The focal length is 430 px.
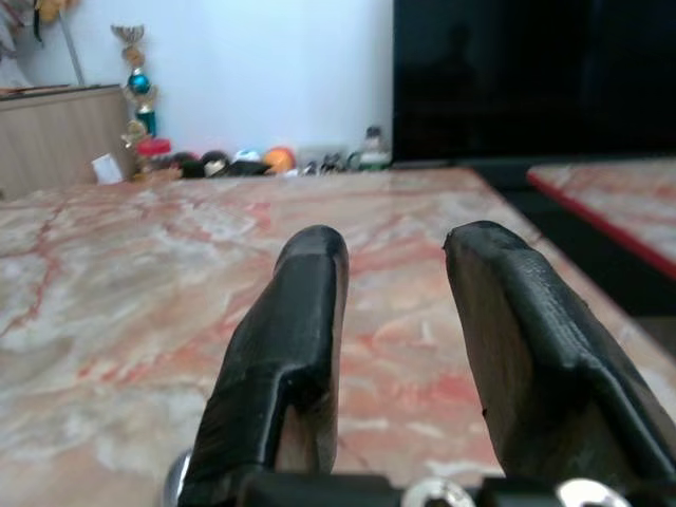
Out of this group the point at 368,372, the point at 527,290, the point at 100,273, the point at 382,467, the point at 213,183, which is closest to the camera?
the point at 527,290

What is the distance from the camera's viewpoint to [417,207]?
659mm

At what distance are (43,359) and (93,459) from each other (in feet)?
0.46

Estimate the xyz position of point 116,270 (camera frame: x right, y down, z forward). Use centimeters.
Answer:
(-26.3, 2.6, 49.9)

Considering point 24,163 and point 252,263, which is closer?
point 252,263

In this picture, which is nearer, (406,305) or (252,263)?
(406,305)

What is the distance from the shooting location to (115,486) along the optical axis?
24.4 centimetres

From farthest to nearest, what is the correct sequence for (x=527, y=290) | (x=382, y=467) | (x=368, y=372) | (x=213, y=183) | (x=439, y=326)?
1. (x=213, y=183)
2. (x=439, y=326)
3. (x=368, y=372)
4. (x=382, y=467)
5. (x=527, y=290)

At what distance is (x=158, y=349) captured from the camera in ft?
1.18

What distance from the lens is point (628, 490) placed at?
5.9cm

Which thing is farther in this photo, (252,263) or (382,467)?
(252,263)

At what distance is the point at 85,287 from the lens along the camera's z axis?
18.33 inches

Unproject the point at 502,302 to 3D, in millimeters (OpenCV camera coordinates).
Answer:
(27, 9, 70)

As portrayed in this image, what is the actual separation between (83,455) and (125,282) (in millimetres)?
242

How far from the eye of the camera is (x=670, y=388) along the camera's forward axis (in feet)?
0.96

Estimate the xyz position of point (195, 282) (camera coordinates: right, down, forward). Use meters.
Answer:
(-0.157, 0.037, 0.465)

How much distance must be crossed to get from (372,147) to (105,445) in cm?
123.8

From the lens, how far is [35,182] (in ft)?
3.12

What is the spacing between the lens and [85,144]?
1122mm

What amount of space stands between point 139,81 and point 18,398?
1.21 m

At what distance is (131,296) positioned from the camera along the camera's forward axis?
443 mm

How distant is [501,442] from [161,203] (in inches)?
29.78

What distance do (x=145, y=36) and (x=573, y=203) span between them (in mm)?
1254
